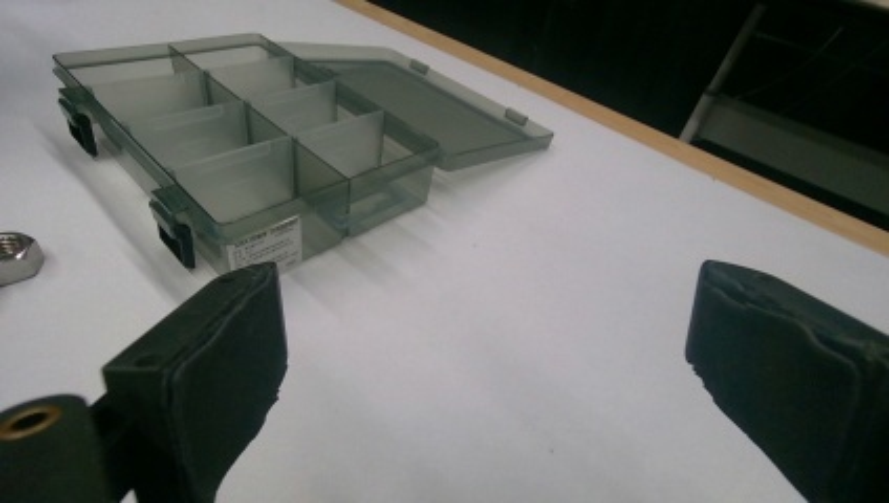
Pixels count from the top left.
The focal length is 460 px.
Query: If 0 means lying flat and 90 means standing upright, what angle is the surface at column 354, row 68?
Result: 8 deg
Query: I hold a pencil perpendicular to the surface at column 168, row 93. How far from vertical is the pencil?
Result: 85 deg
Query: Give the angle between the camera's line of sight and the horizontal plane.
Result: 41 deg
